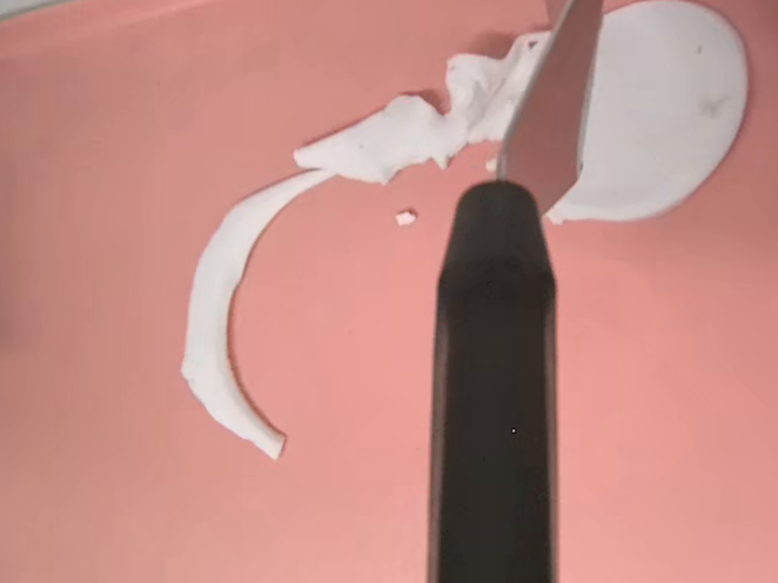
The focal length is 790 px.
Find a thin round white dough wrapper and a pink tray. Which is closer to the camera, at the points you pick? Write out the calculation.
Thin round white dough wrapper: pixel (668, 101), depth ~ 27.4 cm
Pink tray: pixel (142, 565), depth ~ 32.1 cm
Comparison: 27.4 < 32.1
Closer to the camera: thin round white dough wrapper
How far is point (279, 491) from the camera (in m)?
0.306
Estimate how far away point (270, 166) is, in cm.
31.4
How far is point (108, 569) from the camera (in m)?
0.326
